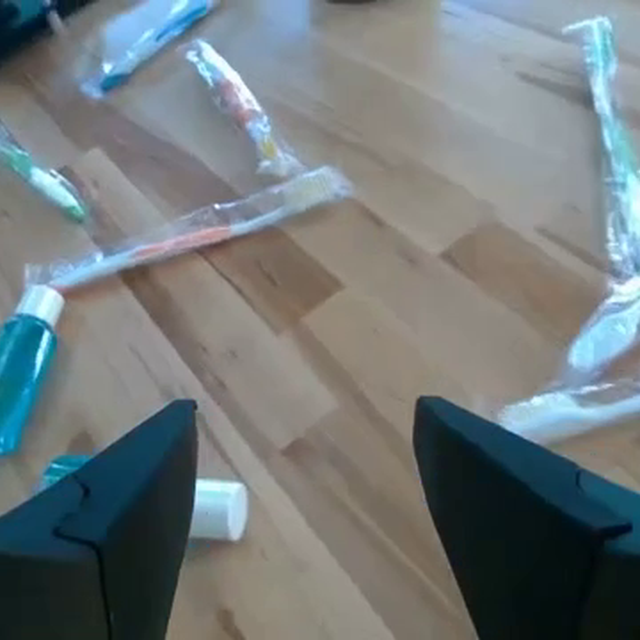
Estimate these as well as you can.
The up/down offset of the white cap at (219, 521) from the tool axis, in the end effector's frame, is 10 cm down.
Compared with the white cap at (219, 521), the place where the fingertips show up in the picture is higher.
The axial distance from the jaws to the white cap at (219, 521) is 9 cm.
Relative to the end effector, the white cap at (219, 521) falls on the left.
